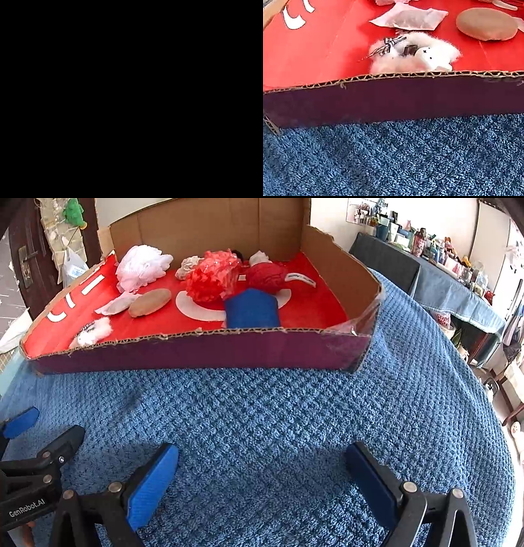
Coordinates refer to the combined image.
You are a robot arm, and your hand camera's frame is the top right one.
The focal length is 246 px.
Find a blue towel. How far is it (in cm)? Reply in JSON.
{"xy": [425, 179], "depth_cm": 11.6}
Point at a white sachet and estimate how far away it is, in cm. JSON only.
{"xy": [411, 17], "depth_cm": 20.3}
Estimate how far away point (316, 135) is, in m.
0.133
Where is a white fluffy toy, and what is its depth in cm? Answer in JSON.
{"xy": [415, 55], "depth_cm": 14.2}
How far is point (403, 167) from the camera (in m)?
0.120
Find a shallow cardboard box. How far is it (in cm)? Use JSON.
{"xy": [465, 95], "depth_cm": 11.5}
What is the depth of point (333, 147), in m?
0.128
